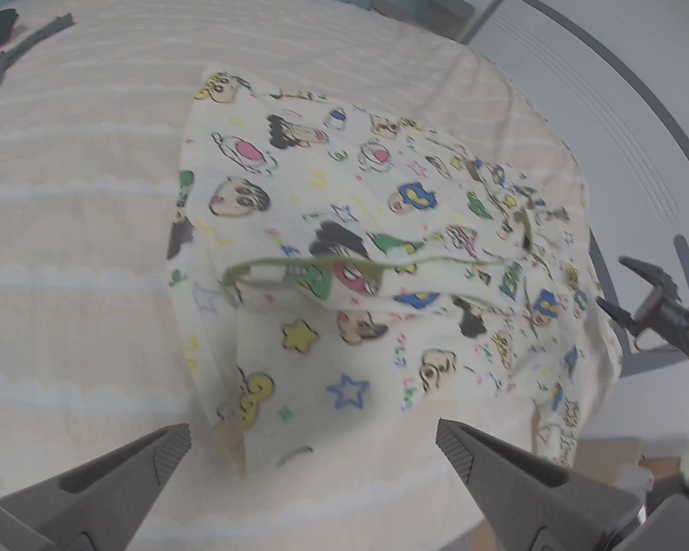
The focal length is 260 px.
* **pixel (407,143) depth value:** 317 mm
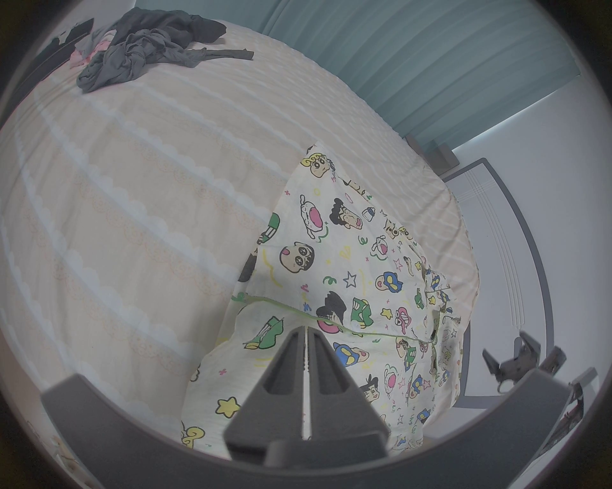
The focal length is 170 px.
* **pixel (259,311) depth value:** 132 mm
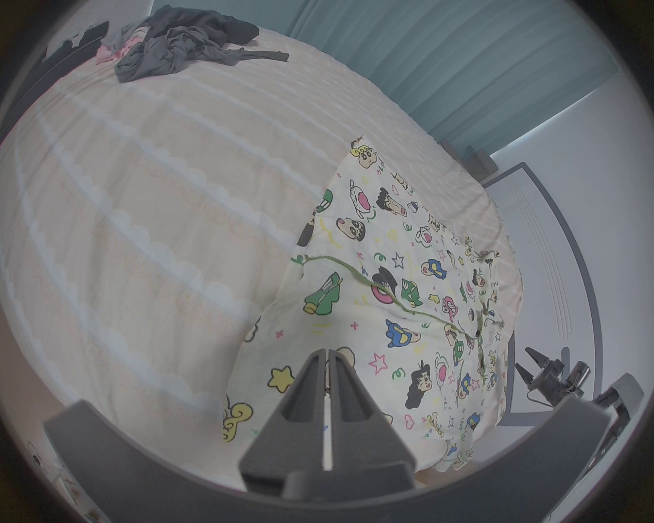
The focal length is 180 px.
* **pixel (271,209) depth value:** 170 mm
